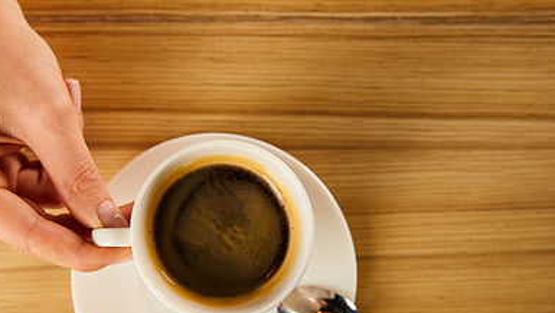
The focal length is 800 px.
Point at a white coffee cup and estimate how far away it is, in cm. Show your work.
Pixel: (231, 240)
Edge pixels: (95, 243), (309, 208)
Size in pixels = √((309 − 95)² + (243 − 208)²) = 217 px
True size ≈ 11.1 cm
Depth = focal length × true size ÷ size in pixels = 800 × 11.1 ÷ 217 = 40.9 cm
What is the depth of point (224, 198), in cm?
42.5
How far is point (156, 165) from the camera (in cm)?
42.1
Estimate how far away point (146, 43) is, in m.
0.435
